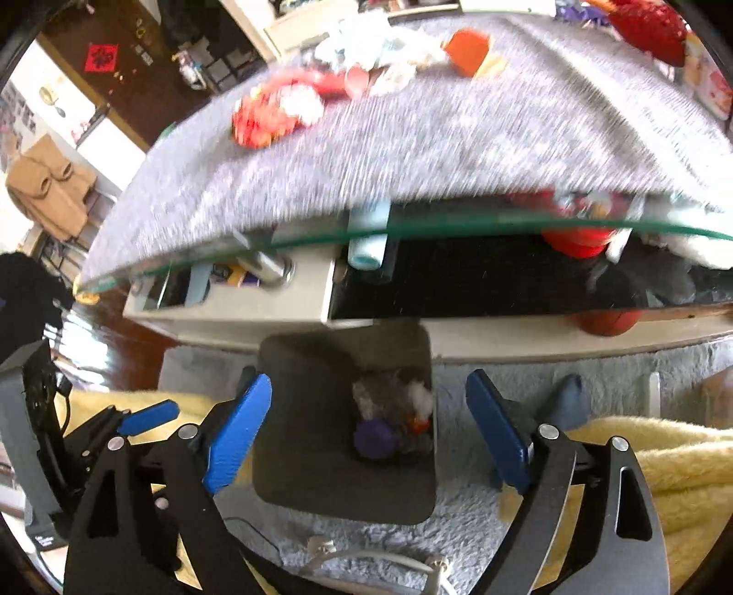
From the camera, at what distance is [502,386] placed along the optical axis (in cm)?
40.7

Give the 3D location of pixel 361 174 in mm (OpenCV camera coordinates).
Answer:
(-2, -64, 133)

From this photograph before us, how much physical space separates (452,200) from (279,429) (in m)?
0.307

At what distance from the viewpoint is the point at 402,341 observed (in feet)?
0.899

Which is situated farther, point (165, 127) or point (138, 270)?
point (165, 127)

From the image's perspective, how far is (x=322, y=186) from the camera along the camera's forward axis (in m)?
0.140

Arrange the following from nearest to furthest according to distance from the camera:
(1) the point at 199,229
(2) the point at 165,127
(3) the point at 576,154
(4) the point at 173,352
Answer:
(3) the point at 576,154, (1) the point at 199,229, (4) the point at 173,352, (2) the point at 165,127

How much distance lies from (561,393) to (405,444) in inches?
10.32

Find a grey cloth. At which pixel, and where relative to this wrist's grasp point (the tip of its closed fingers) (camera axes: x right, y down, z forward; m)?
(458, 137), offset (0.047, -0.123, -0.005)

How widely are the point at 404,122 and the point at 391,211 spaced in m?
0.072

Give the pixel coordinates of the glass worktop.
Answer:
(458,226)

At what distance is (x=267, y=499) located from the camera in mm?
234

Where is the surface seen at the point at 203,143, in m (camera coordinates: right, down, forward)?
(-0.206, -0.201, 0.274)

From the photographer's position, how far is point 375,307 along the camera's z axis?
0.301 meters

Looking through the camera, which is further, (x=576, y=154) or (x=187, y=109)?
(x=187, y=109)

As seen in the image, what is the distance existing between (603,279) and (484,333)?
0.206m

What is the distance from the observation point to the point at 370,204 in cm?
12.4

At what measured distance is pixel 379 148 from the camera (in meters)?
0.139

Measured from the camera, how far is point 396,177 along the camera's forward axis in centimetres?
12.5
